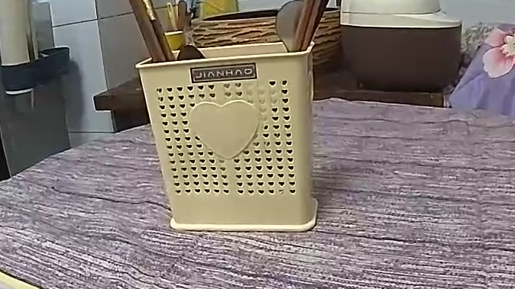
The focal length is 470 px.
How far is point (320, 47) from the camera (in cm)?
97.6
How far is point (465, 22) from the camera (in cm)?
117.7
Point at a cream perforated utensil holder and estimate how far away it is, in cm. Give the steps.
Location: (231, 116)
Edge pixels: (155, 140), (310, 135)
Size in pixels = √((310 - 155)² + (140 - 135)²) = 155 px
Actual size ≈ 13.1 cm
Depth = focal length × actual size / size in pixels = 470 × 13.1 / 155 = 39.7 cm
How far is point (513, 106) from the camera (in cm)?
74.3
